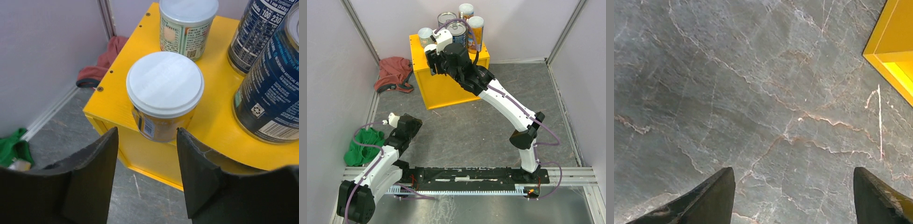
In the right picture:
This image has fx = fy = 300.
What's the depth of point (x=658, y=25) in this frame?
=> 16.6 centimetres.
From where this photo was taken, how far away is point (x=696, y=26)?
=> 17.5 centimetres.
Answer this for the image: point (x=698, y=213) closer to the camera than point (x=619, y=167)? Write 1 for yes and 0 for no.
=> 1
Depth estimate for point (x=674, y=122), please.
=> 17.3 centimetres.
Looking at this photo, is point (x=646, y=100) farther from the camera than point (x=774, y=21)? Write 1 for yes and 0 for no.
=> 0
